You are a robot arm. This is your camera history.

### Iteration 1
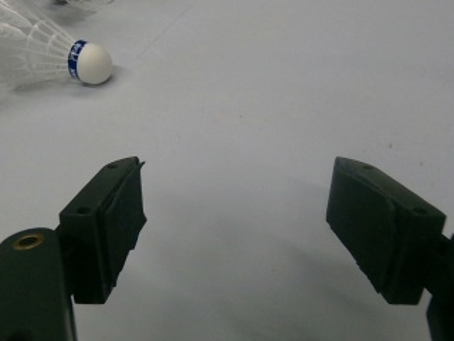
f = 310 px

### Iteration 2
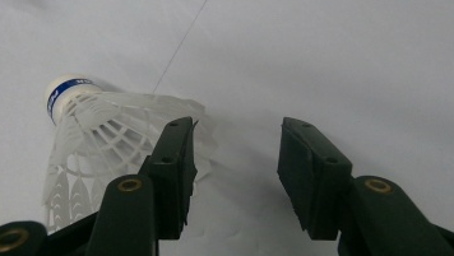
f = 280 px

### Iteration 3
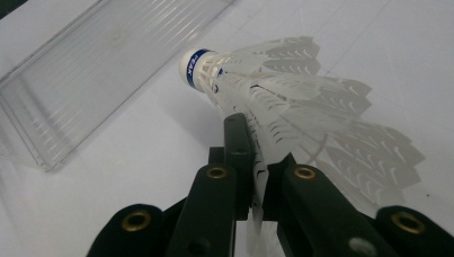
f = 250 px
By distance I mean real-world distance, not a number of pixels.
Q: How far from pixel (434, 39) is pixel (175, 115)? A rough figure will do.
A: 8 in
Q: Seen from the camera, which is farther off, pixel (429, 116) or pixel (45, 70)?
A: pixel (45, 70)
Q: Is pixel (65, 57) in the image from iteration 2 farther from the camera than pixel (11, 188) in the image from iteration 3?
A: no
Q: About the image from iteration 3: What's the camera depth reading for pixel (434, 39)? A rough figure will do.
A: 7 in
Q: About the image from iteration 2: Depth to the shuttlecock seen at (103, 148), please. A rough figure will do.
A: 5 in
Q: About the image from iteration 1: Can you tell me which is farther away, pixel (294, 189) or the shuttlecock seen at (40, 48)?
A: the shuttlecock seen at (40, 48)
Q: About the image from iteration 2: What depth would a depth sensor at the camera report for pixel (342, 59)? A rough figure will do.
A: 5 in
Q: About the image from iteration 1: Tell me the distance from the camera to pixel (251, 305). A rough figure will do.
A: 4 in
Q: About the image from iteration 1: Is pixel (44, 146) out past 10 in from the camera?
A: no
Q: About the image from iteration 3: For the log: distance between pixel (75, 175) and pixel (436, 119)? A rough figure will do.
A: 10 in
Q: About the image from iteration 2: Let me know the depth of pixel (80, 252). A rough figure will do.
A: 2 in
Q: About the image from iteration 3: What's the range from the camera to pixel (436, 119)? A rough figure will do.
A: 6 in
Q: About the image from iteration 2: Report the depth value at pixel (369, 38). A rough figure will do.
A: 5 in
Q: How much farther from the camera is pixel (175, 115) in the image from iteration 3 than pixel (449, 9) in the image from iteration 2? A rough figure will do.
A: 2 in
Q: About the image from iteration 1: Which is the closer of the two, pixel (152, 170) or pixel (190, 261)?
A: pixel (190, 261)
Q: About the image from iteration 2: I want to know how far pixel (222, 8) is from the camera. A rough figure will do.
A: 6 in
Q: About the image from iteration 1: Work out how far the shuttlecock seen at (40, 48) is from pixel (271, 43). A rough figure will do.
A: 6 in
